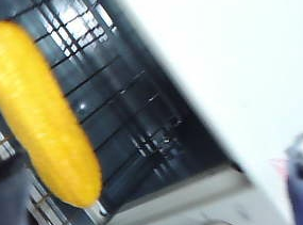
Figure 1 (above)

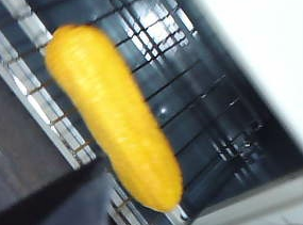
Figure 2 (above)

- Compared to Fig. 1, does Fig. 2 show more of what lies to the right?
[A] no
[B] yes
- A
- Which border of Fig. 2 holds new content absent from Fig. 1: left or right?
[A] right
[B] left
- B
